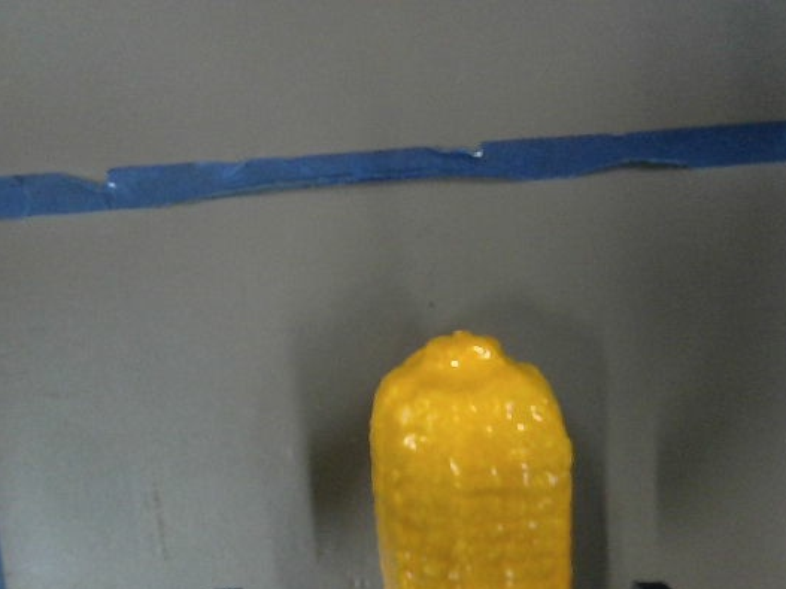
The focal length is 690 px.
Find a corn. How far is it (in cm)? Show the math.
Position in the image: (470, 440)
Opposite edges: (378, 524), (570, 523)
Size in the image = sqrt((570 - 378)**2 + (524 - 523)**2) = 192 px
True size ~ 3.9 cm
Depth = focal length * true size / size in the image = 690 * 3.9 / 192 = 14.0 cm
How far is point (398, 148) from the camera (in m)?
0.166
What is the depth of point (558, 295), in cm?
17.1
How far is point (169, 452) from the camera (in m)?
0.171
